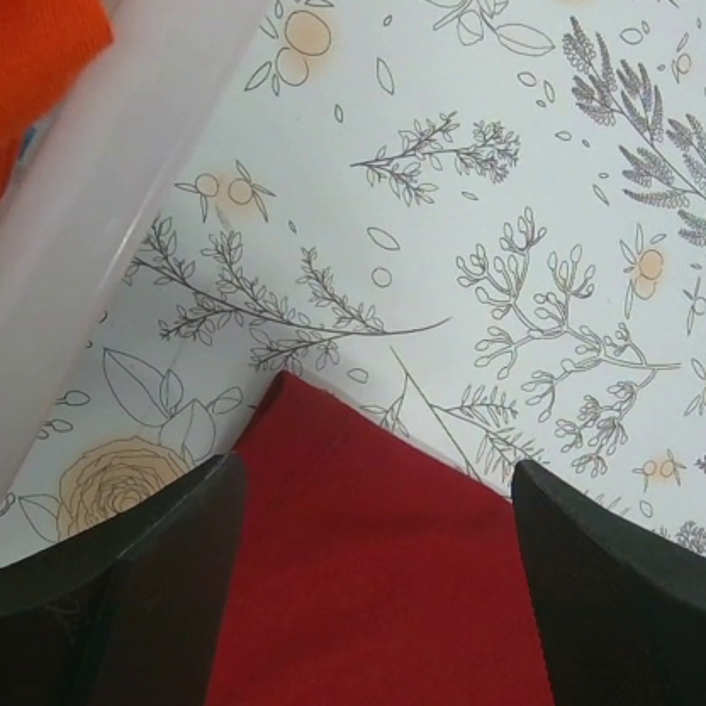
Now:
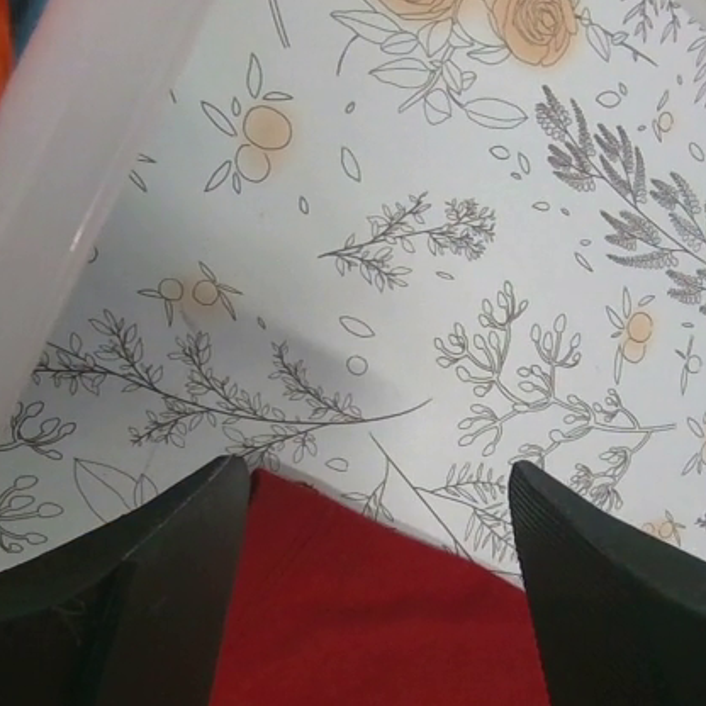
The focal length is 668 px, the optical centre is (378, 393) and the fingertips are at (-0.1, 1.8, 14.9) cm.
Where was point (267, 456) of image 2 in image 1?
[291, 361]
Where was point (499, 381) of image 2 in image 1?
[516, 305]
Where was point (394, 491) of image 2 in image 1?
[411, 407]
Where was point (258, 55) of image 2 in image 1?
out of view
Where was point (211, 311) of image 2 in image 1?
[244, 210]
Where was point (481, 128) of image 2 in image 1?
[510, 53]
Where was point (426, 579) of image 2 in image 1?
[437, 499]
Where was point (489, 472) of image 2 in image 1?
[502, 396]
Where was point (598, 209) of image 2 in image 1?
[617, 144]
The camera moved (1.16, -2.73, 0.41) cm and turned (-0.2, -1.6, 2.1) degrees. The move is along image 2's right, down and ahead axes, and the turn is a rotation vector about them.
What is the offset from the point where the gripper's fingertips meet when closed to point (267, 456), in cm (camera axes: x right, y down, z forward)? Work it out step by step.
Same point in image 1: (291, 361)
Lens distortion: small
Corrected for the turn = (291, 361) rotated by (0.2, 1.6, -2.1) degrees = (309, 362)
Shift in y = 362 - 456 = -94 px
Pixels from centre = 362 - 393 = -31 px
Depth = (focal length × move down - pixels from centre × move ahead) / shift = (668 × (-2.73) - (-31) × 0.41) / (-94) = (-1823.64 - (-12.71)) / (-94) = -1810.93 / (-94) = 19.3 cm
Right of the camera = (x - centre x) × depth / focal length = (267 - 378) × 19.3 / 668 = -3.2 cm
Down from the camera = (y - centre y) × depth / focal length = (456 - 393) × 19.3 / 668 = 1.8 cm
From the fingertips = (right, down, depth) - fingertips = (-3.2, 1.8, 19.3) - (-0.1, 1.8, 14.9) = (-3.1, 0.0, 4.4) cm
Between the fingers? no
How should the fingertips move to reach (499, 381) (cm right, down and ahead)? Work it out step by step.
Same point in image 1: (516, 305)
Lens distortion: small
Corrected for the turn = (516, 305) rotated by (0.2, 1.6, -2.1) degrees = (532, 297)
Shift in y = 297 - 381 = -84 px
Pixels from centre = 297 - 393 = -96 px
Depth = (focal length × move down - pixels from centre × move ahead) / shift = (668 × (-2.73) - (-96) × 0.41) / (-84) = (-1823.64 - (-39.36)) / (-84) = -1784.28 / (-84) = 21.2 cm
Right of the camera = (x - centre x) × depth / focal length = (499 - 378) × 21.2 / 668 = 3.8 cm
Down from the camera = (y - centre y) × depth / focal length = (381 - 393) × 21.2 / 668 = -0.4 cm
From the fingertips = (right, down, depth) - fingertips = (3.8, -0.4, 21.2) - (-0.1, 1.8, 14.9) = (3.9, -2.2, 6.3) cm
Between the fingers? no
